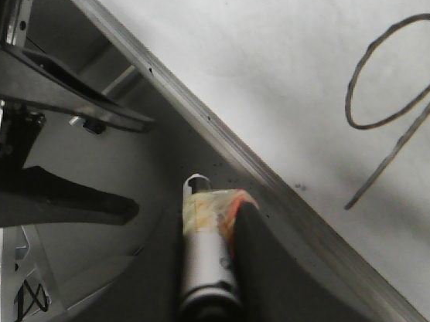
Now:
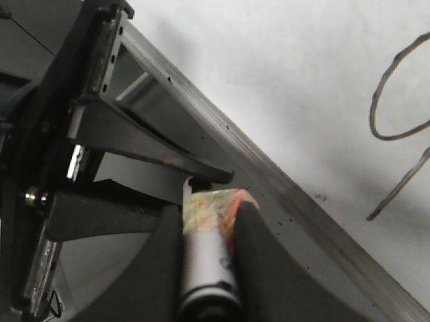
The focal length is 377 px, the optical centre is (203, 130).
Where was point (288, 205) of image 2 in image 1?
[270, 195]
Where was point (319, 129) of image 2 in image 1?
[298, 119]
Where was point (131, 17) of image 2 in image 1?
moved
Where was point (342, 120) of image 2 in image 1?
[320, 110]
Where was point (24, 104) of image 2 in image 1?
moved
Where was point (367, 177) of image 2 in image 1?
[344, 167]
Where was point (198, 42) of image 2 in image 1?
[179, 34]
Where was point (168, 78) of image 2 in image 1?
[149, 69]
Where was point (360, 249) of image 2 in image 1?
[339, 237]
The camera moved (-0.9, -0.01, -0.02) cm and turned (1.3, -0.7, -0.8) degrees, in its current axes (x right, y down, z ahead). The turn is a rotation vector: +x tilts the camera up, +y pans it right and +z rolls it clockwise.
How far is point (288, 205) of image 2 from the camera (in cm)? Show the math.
In image 1: (270, 195)
Lens distortion: small
With the camera's turn undone = (270, 195) rotated by (-1.3, 0.7, 0.8) degrees = (274, 205)
Parallax in x = 274 − 288 = -14 px
Pixels from centre = 274 − 203 = 71 px
Depth = (focal length × move right − pixels from centre × move ahead) / parallax = (377 × (-0.9) − 71 × (-0.02)) / (-14) = (-339.3 − (-1.42)) / (-14) = -337.88 / (-14) = 24.1 cm
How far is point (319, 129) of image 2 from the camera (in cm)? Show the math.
In image 1: (298, 119)
Lens distortion: small
With the camera's turn undone = (298, 119) rotated by (-1.3, 0.7, 0.8) degrees = (303, 129)
Parallax in x = 303 − 319 = -16 px
Pixels from centre = 303 − 203 = 100 px
Depth = (focal length × move right − pixels from centre × move ahead) / parallax = (377 × (-0.9) − 100 × (-0.02)) / (-16) = (-339.3 − (-2)) / (-16) = -337.3 / (-16) = 21.1 cm
